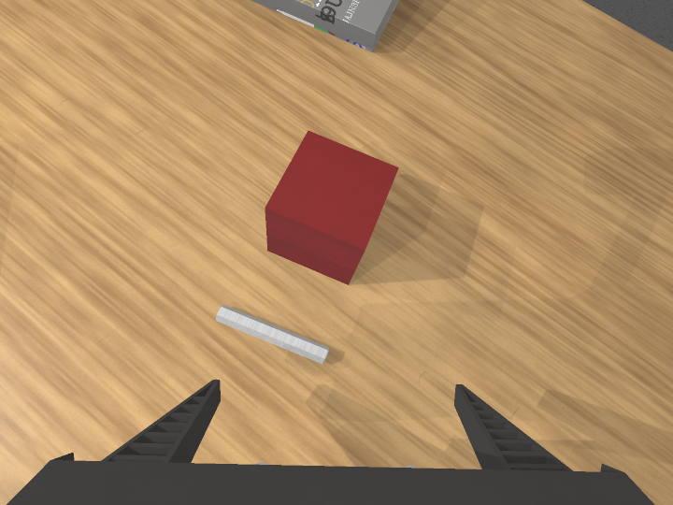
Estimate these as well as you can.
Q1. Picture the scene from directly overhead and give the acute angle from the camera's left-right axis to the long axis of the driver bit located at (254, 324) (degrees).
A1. 21 degrees

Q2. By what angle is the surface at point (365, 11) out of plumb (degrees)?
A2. 78 degrees

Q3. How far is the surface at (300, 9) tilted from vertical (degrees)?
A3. 12 degrees

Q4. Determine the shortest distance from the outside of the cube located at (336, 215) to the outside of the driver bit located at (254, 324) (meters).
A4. 0.035 m

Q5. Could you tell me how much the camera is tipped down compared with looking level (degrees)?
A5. 66 degrees

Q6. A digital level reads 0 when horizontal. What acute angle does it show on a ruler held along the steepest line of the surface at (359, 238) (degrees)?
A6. 0 degrees

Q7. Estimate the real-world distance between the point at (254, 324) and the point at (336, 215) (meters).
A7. 0.066 m

